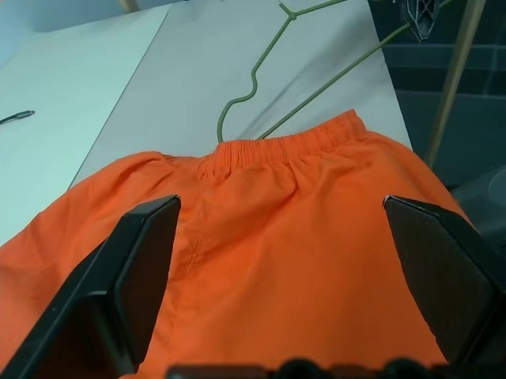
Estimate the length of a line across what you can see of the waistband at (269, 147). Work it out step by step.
Physical size: about 17.6 cm
Endpoints: (187, 168), (363, 124)
Size in pixels = sqrt((363 - 187)^2 + (168 - 124)^2) = 181 px
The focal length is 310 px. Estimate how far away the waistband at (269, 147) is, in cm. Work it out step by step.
Distance from the camera = focal length * physical size / size in pixels = 310 * 17.6 / 181 = 30.1 cm
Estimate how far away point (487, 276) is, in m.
0.061
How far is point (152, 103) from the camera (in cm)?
45.4
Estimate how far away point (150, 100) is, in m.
0.459
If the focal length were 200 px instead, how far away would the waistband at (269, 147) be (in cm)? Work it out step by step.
Distance from the camera = focal length * physical size / size in pixels = 200 * 17.6 / 181 = 19.4 cm
